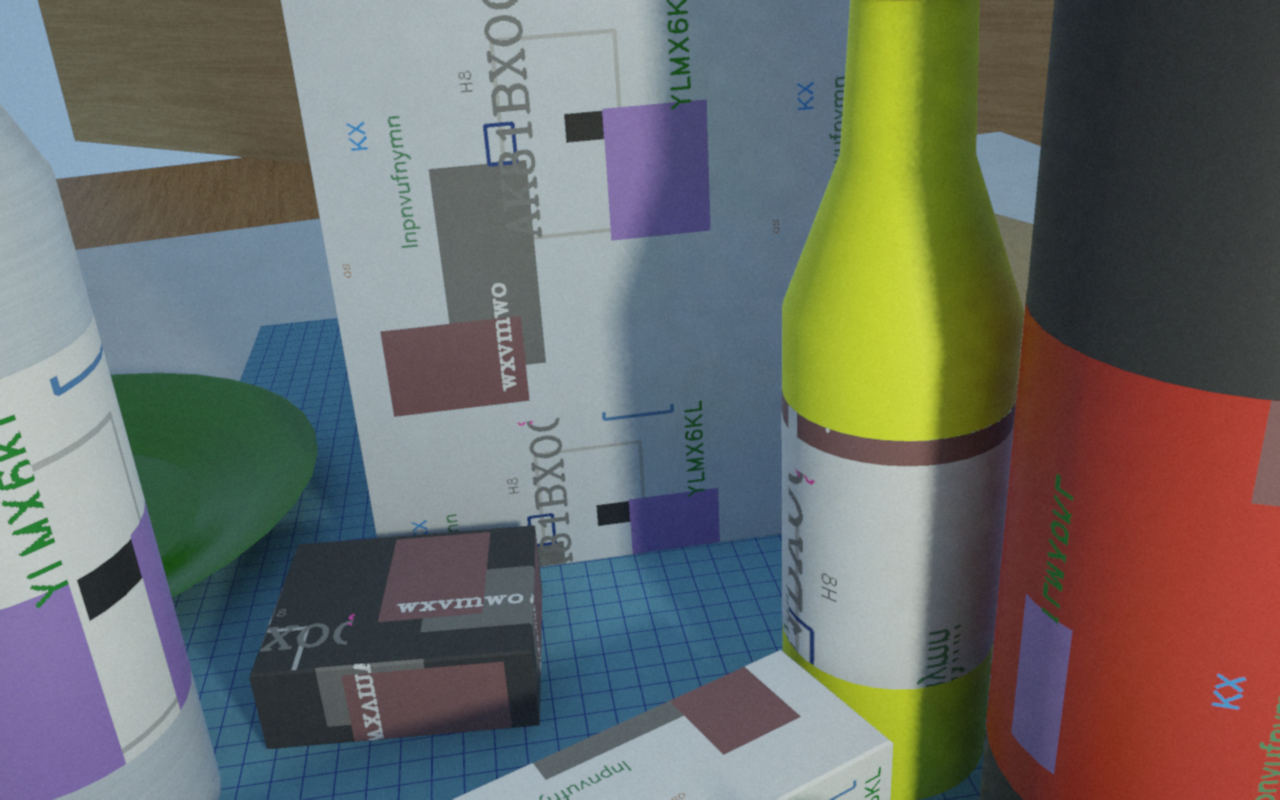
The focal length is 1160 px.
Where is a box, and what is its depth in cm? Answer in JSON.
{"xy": [403, 639], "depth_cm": 36.1}
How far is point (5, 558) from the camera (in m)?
0.265
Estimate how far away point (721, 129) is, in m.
0.385
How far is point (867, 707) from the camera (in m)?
0.316
